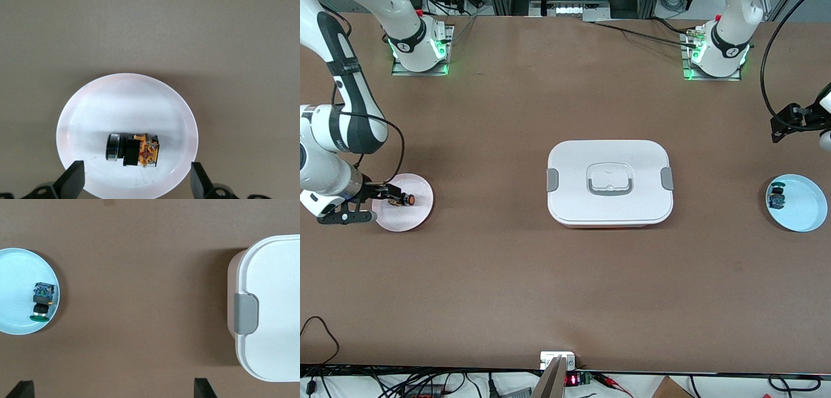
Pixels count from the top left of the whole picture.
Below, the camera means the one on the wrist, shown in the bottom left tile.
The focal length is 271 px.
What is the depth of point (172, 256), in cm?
56.2
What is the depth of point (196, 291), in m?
0.570
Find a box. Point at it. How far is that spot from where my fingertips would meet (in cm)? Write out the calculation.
Where the fingertips would meet: at (116, 384), depth ≈ 16.4 cm
Box: at (298, 314), depth ≈ 41.8 cm
Forward = object depth - fingertip depth = 41.8 - 16.4 = 25.4 cm
Right of the fingertips ≈ 26.8 cm
Down from the fingertips ≈ -1.2 cm
Straight-line distance = √(forward² + right² + down²) = √(25.4² + 26.8² + (-1.2)²) = 36.9 cm
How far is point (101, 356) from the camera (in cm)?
59.3
